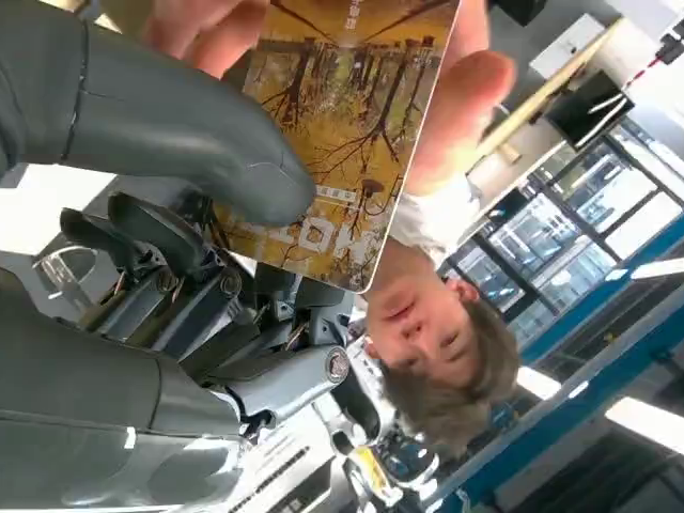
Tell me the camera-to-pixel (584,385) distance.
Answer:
3.34 meters
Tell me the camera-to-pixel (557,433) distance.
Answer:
3.36 meters
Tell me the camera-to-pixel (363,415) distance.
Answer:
1.81 meters
